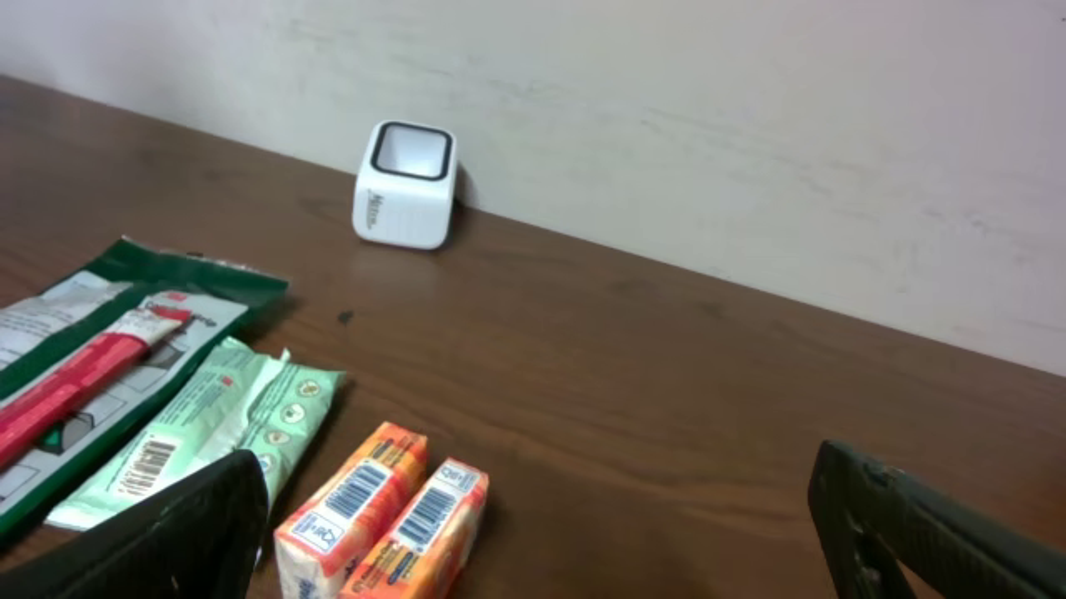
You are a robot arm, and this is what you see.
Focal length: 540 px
**If you faced the camera, which of your ears, right or left, would be farther from the green packet at pixel <254, 400>?**
left

**If something moved straight from the lens to each object at the same pace, which trip, to the green packet at pixel <254, 400> or the white scanner cube at pixel <405, 183>, would be quicker?**
the green packet

**Would it be correct to say the white scanner cube at pixel <405, 183> sits farther from the lens than the green packet at pixel <254, 400>?**
yes

